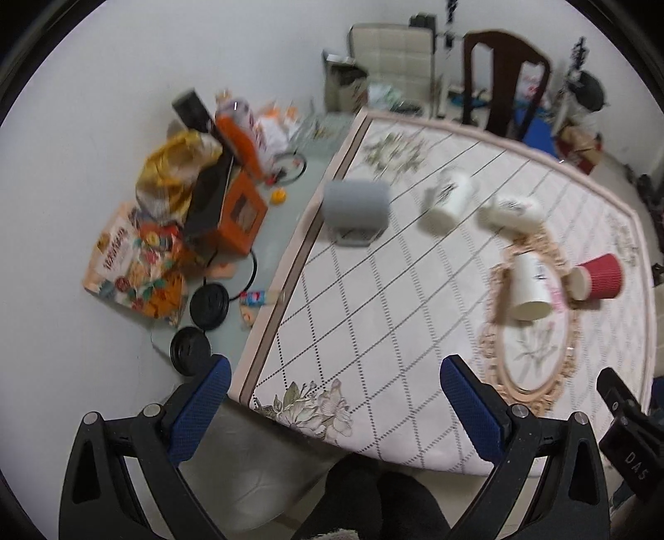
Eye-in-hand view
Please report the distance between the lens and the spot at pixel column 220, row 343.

approx. 419 millimeters

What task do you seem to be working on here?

It looks like handling or tidying the cups scattered on the table.

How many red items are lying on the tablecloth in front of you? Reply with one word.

One

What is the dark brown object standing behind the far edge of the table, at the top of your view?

A wooden chair

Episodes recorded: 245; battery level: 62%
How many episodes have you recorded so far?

245 episodes

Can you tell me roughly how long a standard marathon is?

About 42.2 kilometres

